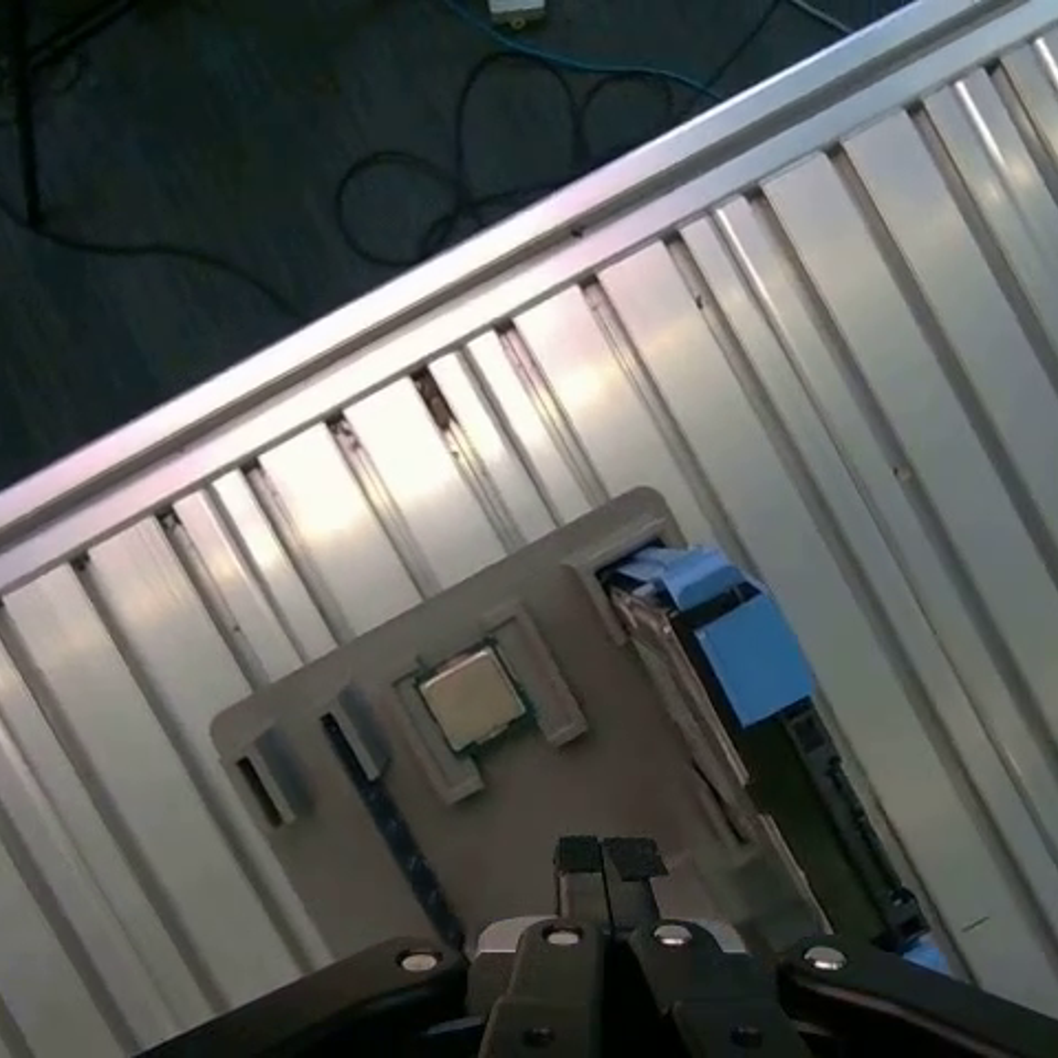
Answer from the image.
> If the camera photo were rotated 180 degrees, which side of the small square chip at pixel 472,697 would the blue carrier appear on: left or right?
left
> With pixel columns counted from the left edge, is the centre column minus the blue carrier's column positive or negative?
negative
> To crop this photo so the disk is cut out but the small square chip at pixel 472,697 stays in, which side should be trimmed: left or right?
right
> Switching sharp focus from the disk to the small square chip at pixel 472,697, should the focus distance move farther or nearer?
farther
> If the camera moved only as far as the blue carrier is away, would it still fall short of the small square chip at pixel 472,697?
yes
